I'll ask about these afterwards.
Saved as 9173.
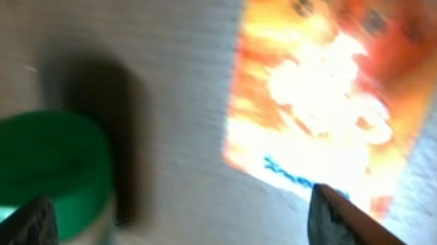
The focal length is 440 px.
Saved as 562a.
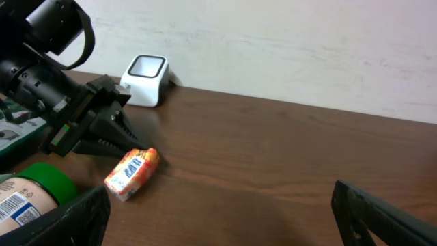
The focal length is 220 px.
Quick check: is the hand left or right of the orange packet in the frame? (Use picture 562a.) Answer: Right.
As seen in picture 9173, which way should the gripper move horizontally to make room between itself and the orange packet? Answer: Left.
